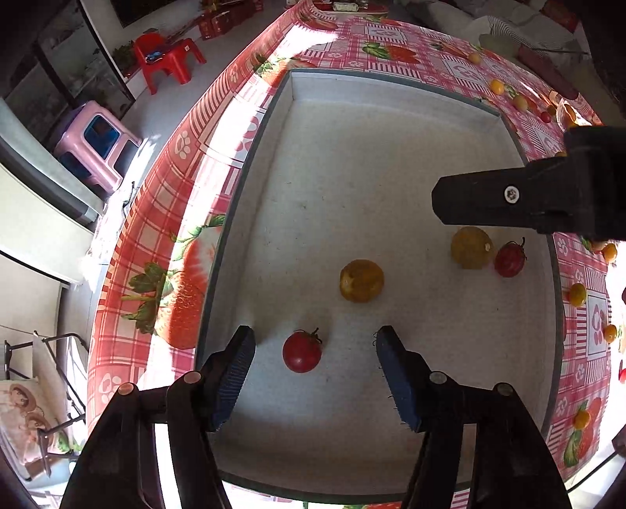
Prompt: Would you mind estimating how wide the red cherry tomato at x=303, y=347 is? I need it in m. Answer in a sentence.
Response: It's about 0.020 m across.

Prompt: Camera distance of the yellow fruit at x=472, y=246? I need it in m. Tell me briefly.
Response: About 0.123 m.

